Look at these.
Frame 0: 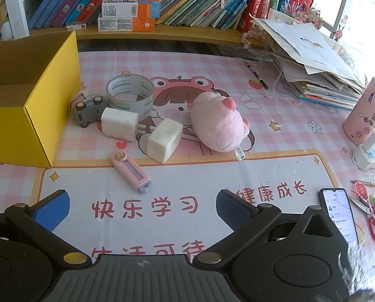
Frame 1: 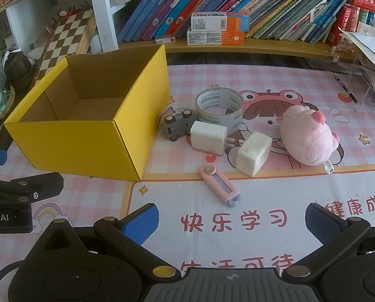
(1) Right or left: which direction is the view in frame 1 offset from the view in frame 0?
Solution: Left
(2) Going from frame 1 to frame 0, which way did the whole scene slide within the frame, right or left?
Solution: Left
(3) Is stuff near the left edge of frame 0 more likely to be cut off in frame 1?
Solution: No
